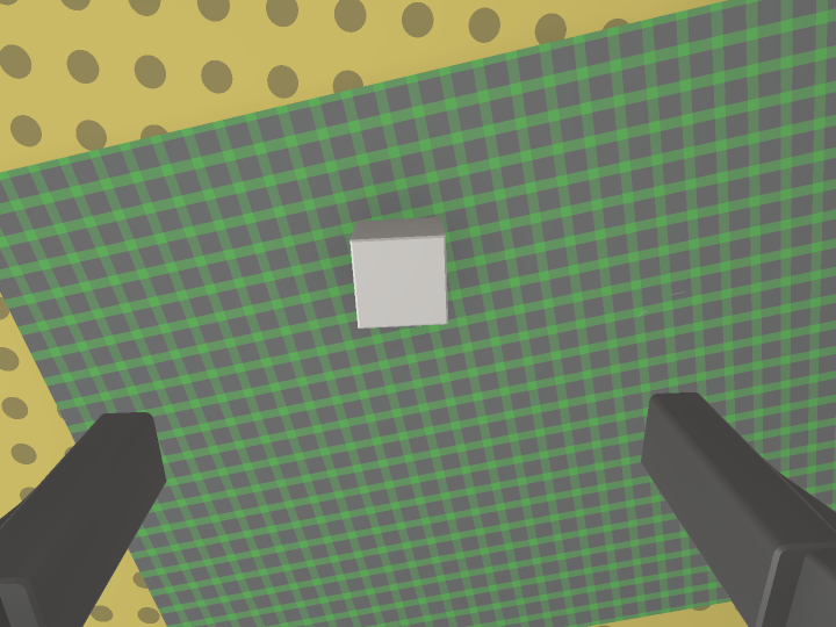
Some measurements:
Compute the distance between the fingertips and the block.
approx 117 mm
Relative to where the hand is now, is point (x=633, y=62) left or right?
Right, I think.
How far in front of the end effector tip, along its axis, is point (x=307, y=590)?
Around 153 mm forward.
is point (x=588, y=84) left of the jaws
Reply YES or NO.
NO
How far do the fingertips need to slide left or right to match up with point (x=307, y=590)?
Something like 54 mm left.
